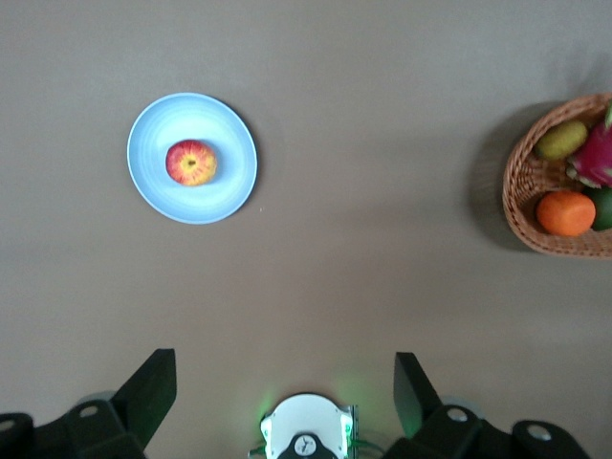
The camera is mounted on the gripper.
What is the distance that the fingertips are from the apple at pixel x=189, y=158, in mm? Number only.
430
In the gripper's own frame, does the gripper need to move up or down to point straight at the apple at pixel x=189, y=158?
up
